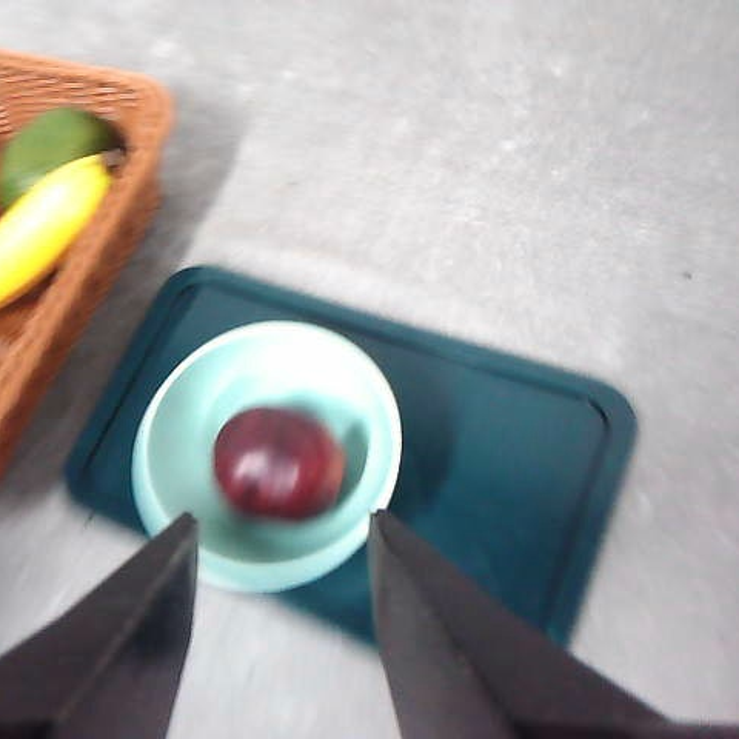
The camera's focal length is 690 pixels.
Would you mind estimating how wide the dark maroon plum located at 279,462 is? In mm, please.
around 61mm

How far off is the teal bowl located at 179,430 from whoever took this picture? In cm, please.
around 34.0cm

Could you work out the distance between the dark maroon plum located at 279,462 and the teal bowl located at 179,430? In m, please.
around 0.061m

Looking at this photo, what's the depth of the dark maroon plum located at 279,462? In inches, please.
around 12.0in

